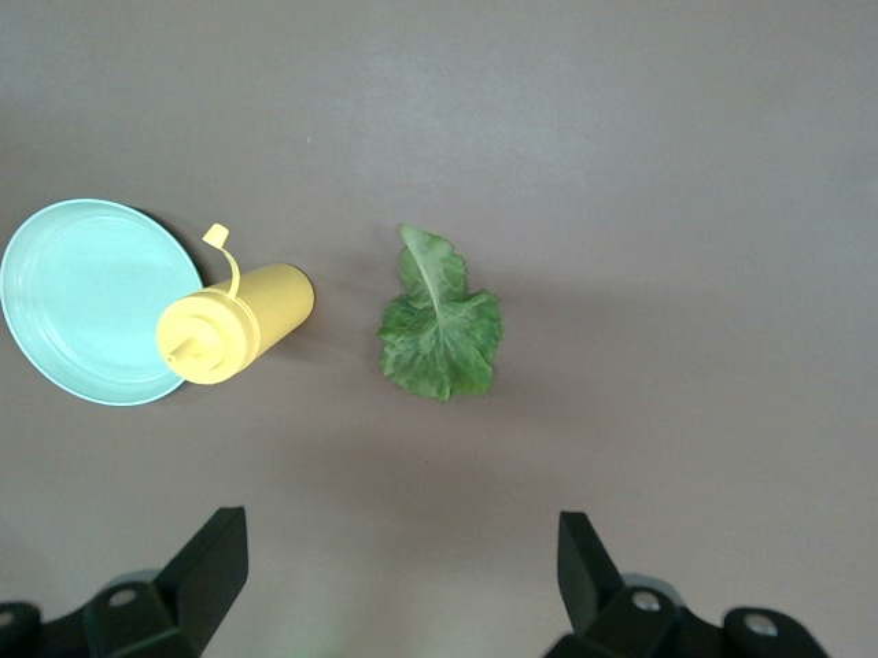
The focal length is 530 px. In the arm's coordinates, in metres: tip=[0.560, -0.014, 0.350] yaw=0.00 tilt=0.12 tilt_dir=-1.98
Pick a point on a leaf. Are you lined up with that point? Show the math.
Leaf: pixel (441, 332)
Spot straight below the gripper: (444, 313)
Error right in the image: about -0.003 m
Error up in the image: about -0.019 m
Image right, in the arm's axes = (cos(yaw), sin(yaw)) = (cos(0.00), sin(0.00)) = (1.000, 0.000)
Image up, in the arm's axes = (-sin(yaw), cos(yaw)) = (0.000, 1.000)
Move = error right * image right + error up * image up = -0.003 * (1.000, 0.000) + (-0.019) * (0.000, 1.000) = (-0.003, -0.019) m
Goal = tip + move = (0.560, -0.014) + (-0.003, -0.019) = (0.557, -0.033) m
Length of the move = sqrt((-0.003)^2 + (-0.019)^2) = 0.019 m
Lined up (within 0.02 m)? 0.019 < 0.02, so yes
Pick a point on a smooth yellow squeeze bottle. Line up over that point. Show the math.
Smooth yellow squeeze bottle: pixel (221, 328)
Spot straight below the gripper: (444, 313)
Error right in the image: about -0.142 m
Error up in the image: about 0.020 m (measured parallel to the ground, though from here the point appears below the landing spot)
Image right, in the arm's axes = (cos(yaw), sin(yaw)) = (cos(0.00), sin(0.00)) = (1.000, 0.000)
Image up, in the arm's axes = (-sin(yaw), cos(yaw)) = (0.000, 1.000)
Move = error right * image right + error up * image up = -0.142 * (1.000, 0.000) + 0.020 * (0.000, 1.000) = (-0.142, 0.020) m
Goal = tip + move = (0.560, -0.014) + (-0.142, 0.020) = (0.418, 0.006) m
Length of the move = sqrt((-0.142)^2 + 0.020^2) = 0.143 m
Lined up before moving (within 0.02 m)? 0.143 >= 0.02, so no
